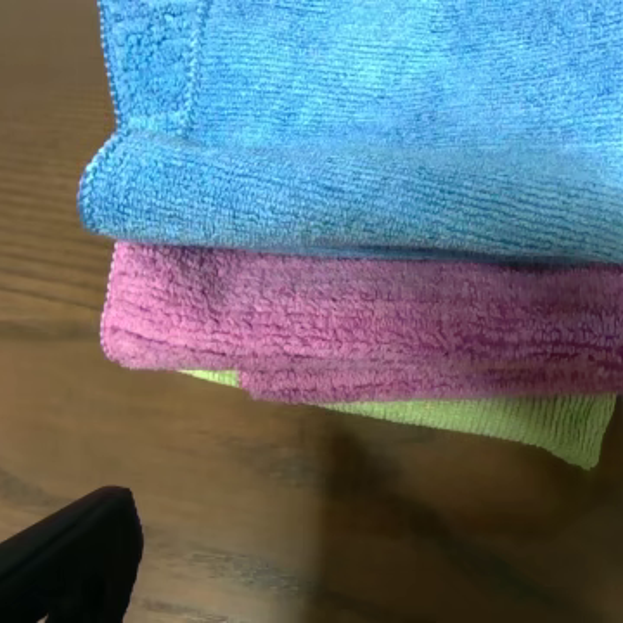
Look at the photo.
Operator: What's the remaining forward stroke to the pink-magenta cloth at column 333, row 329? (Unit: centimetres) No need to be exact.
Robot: approximately 6 cm
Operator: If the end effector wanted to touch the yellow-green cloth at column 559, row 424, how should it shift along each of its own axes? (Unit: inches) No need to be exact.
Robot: right by 2 in, down by 1 in and forward by 2 in
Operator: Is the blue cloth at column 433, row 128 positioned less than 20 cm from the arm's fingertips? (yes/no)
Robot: yes
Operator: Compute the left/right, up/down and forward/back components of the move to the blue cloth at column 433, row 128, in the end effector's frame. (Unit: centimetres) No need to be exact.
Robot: right by 1 cm, up by 5 cm and forward by 8 cm
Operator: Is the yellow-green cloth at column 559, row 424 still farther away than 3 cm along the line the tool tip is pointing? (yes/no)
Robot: yes
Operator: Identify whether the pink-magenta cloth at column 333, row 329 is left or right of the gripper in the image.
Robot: left
